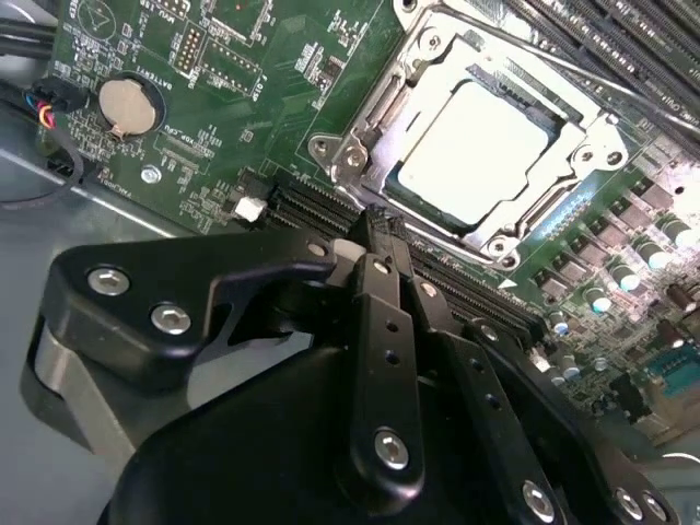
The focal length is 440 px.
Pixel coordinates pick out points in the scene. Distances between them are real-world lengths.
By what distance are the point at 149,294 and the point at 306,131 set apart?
10.5cm

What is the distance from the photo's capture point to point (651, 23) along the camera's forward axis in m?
0.134

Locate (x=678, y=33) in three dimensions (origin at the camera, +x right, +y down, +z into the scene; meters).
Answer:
(0.104, -0.072, 0.135)

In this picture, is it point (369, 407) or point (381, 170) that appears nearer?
point (369, 407)

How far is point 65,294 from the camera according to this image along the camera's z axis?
0.064m

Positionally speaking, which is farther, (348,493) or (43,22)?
(43,22)

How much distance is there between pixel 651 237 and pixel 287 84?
0.516 ft

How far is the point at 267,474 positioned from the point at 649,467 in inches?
8.18

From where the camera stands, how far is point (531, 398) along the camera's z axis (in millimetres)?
101

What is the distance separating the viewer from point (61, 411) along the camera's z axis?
0.246 feet

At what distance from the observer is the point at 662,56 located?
0.139 meters

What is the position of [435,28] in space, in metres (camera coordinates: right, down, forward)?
(0.027, -0.072, 0.134)

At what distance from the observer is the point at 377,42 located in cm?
14.2

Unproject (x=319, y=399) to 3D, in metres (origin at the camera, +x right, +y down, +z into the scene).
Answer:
(-0.005, 0.024, 0.074)

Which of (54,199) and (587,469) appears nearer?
(587,469)

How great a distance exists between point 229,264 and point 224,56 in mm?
93

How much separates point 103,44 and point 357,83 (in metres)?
0.088

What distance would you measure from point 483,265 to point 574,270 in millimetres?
37

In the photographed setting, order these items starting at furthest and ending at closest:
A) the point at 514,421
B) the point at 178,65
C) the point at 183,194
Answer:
the point at 183,194 → the point at 178,65 → the point at 514,421

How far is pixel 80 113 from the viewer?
0.526 feet

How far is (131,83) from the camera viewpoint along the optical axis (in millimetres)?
148

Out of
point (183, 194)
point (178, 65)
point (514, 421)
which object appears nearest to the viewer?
point (514, 421)

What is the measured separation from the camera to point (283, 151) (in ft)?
0.541
